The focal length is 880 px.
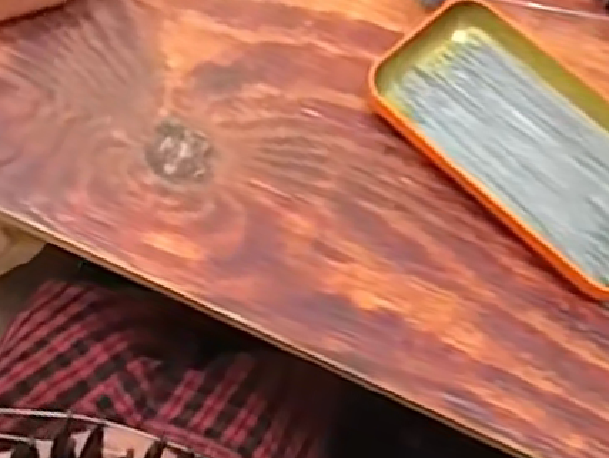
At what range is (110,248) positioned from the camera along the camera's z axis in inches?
14.54

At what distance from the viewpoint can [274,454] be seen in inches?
23.22

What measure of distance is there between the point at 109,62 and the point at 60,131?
42 mm

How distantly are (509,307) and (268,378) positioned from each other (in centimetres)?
27.5

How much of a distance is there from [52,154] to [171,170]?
5.4 centimetres

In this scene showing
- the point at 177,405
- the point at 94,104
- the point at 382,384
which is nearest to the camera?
the point at 382,384

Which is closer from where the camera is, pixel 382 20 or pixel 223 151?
pixel 223 151

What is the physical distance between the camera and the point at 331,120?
403mm

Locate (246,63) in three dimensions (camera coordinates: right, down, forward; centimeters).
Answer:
(-2.8, -7.8, 41.0)

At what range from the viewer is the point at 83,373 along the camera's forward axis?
0.57 m

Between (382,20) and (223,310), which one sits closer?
(223,310)

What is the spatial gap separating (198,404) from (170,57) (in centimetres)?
26.5

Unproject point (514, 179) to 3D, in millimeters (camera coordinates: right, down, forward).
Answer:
(92, -22, 394)

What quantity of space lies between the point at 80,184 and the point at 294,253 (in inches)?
3.87

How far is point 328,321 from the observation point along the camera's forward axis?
36.4cm

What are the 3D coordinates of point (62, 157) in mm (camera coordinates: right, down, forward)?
(-108, -32, 384)

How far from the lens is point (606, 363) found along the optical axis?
1.201 ft

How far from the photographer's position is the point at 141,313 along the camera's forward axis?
0.62 metres

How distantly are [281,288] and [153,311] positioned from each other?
28.7 cm

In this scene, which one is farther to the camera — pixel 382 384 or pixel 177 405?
pixel 177 405

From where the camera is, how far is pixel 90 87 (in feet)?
1.31

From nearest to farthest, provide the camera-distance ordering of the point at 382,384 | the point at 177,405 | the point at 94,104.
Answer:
the point at 382,384
the point at 94,104
the point at 177,405

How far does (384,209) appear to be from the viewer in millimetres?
387
